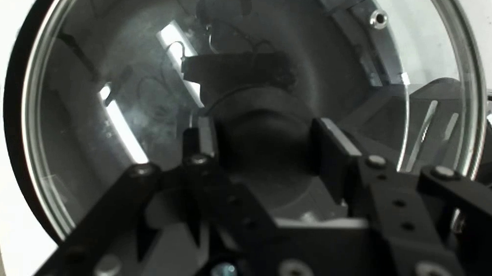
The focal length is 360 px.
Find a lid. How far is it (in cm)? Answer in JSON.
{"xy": [264, 27], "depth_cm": 20.9}
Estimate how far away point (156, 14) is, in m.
0.21
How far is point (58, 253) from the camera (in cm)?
8.6
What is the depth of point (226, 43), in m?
0.21
